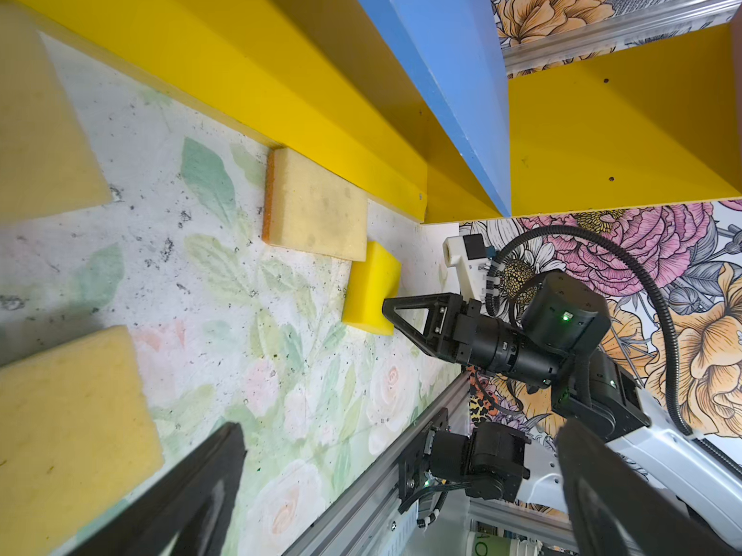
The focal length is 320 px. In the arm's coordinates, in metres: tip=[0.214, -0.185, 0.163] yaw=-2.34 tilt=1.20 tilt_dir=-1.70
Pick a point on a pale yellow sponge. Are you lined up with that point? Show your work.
Pale yellow sponge: pixel (58, 447)
Spot straight below the gripper: (137, 392)
Error right in the picture ≈ -0.026 m
Error up in the picture ≈ -0.014 m
Picture right, in the arm's axes = (cos(yaw), sin(yaw)) = (cos(-2.34), sin(-2.34)) = (-0.696, -0.718)
Picture up, in the arm's axes = (-sin(yaw), cos(yaw)) = (0.718, -0.696)
Move = error right × picture right + error up × picture up = -0.026 × (-0.696, -0.718) + (-0.014) × (0.718, -0.696) = (0.008, 0.028) m
Target = tip + move = (0.214, -0.185) + (0.008, 0.028) = (0.222, -0.157) m
Length of the move = √(0.008² + 0.028²) = 0.029 m
Lined up (within 0.02 m)? 0.029 ≥ 0.02, so no
